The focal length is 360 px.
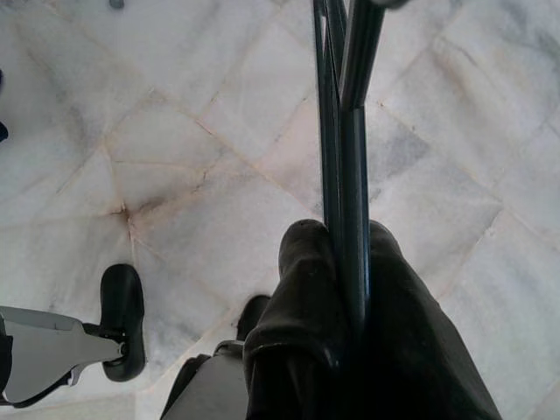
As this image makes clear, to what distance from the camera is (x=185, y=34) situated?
0.685 m

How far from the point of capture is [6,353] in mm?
319

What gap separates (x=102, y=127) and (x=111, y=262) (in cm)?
25.1

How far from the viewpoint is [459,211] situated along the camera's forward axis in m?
0.680

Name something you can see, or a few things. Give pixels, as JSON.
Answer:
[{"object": "thin dark hanger", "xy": [342, 131]}]

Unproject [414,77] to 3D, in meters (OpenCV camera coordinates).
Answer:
(0.265, -0.255, 0.702)

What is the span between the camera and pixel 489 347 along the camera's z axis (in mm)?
658

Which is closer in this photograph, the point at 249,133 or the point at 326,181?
the point at 326,181

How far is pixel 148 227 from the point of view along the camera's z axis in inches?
25.29

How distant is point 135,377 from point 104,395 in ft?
0.236

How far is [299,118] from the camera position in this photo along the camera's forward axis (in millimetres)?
675

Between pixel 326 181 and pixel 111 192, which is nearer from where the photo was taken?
pixel 326 181

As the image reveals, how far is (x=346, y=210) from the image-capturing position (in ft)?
0.227

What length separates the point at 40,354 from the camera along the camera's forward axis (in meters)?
0.358

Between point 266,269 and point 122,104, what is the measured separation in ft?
1.346

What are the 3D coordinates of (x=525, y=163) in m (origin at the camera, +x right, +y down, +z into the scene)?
(0.483, -0.085, 0.698)

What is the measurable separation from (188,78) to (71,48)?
233 mm
